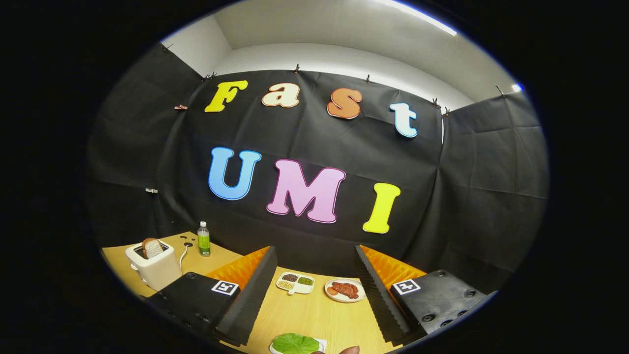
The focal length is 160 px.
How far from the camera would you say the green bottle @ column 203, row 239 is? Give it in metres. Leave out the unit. 0.575
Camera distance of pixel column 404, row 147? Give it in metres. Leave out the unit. 0.814
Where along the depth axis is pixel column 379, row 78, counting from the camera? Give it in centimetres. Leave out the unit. 87.6
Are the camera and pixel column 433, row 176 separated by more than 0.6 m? Yes
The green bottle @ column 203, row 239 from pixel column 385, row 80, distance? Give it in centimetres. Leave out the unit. 158.8
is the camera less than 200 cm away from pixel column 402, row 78 Yes
